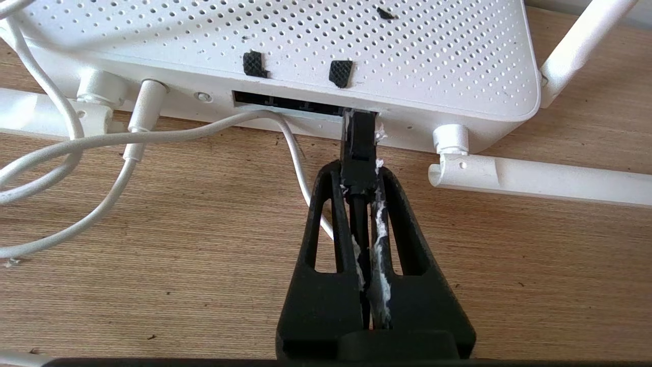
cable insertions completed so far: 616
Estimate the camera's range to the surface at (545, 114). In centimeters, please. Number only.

17.6

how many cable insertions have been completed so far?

616 cable insertions have been completed so far.

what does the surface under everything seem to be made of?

it looks like wood, or something with a wood-grain finish.

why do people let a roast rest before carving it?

resting lets the juices settle back into the meat so fewer run out when it's cut.

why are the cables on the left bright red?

they aren't red, the cables on the left are white.

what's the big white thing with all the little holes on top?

it looks like a wi-fi router.

